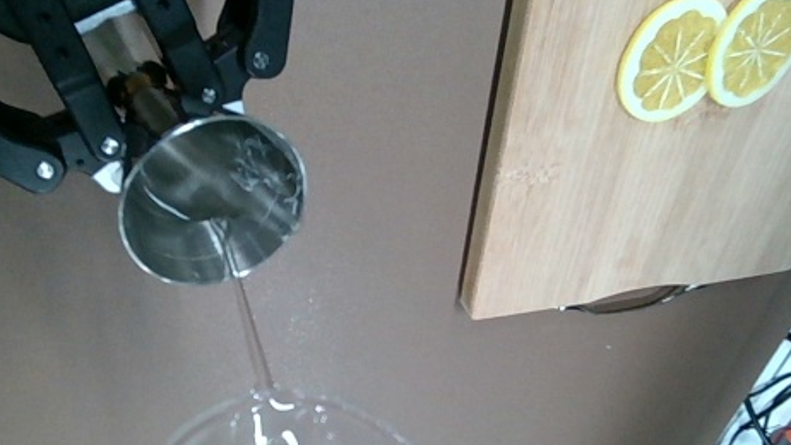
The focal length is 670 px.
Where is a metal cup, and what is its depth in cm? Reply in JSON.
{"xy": [213, 195], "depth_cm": 17.6}
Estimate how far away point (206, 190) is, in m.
0.174
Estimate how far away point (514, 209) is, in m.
0.342
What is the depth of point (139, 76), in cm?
16.5
